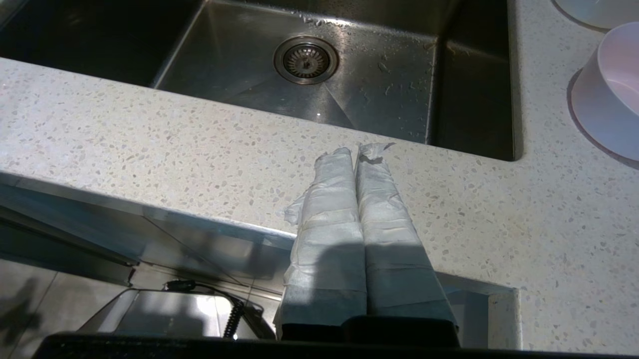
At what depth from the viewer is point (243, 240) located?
0.839 ft

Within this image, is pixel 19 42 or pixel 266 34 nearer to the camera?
pixel 19 42

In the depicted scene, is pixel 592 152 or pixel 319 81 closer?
pixel 592 152

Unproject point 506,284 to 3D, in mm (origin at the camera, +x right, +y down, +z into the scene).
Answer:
(119, 65, 205)

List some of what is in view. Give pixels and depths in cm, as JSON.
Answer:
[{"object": "pale pink bowl", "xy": [606, 94], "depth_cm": 24.8}, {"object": "counter", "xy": [150, 145], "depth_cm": 23.7}]

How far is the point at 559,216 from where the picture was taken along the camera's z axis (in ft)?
0.751

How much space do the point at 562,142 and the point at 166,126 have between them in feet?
1.021

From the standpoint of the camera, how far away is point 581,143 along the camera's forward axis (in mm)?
258

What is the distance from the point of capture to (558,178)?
0.243 meters

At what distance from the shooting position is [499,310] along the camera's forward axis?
8.40 inches

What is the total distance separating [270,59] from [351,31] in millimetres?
167

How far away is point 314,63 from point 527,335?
1.675 feet

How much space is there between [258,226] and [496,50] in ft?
1.109

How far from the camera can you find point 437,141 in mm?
502

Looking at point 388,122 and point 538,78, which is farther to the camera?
point 388,122

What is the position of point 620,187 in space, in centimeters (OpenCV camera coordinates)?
(22.6, 0.3, 24.2)

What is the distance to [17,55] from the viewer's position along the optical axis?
345 mm

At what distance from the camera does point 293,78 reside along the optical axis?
1.846 ft
